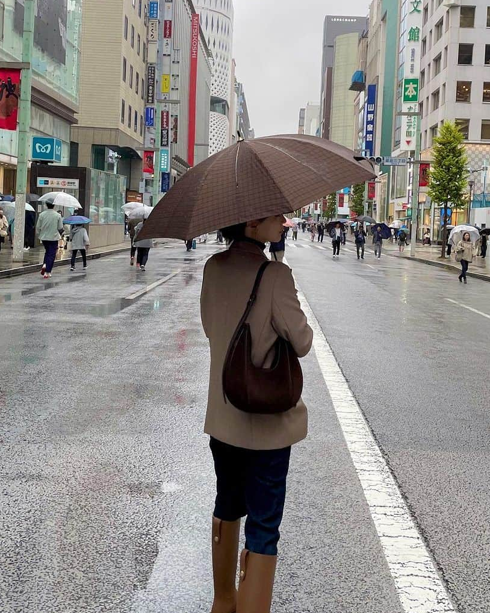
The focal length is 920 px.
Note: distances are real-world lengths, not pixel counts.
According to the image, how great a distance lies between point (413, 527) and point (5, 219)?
86.3 feet

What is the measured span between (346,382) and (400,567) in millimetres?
4940

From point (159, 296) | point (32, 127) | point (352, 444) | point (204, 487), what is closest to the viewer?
point (204, 487)

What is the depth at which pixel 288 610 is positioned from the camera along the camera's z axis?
3.54 m

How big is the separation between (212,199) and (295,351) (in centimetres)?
61

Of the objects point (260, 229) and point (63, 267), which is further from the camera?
point (63, 267)

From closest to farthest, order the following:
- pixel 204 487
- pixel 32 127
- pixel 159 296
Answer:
pixel 204 487 < pixel 159 296 < pixel 32 127

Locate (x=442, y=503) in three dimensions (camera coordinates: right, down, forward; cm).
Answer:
(109, 108, 505)

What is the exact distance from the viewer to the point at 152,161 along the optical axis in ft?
225

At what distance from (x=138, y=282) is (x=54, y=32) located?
2905 cm

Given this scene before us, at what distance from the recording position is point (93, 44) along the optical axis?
60498 millimetres

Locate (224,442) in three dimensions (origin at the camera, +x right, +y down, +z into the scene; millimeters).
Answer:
(-68, 458, 3085)

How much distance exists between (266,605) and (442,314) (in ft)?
46.5

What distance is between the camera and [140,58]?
71.2m

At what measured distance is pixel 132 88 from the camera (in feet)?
220

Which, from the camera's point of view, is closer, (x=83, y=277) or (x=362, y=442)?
(x=362, y=442)

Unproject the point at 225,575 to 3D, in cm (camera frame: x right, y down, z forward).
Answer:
(-7, 99, 334)

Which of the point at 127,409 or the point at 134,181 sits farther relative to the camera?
the point at 134,181

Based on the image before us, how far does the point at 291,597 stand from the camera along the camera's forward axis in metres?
3.68

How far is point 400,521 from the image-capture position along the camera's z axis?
4.68m

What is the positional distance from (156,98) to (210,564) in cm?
7441

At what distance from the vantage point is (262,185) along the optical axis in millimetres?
3124

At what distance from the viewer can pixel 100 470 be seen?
5516 mm
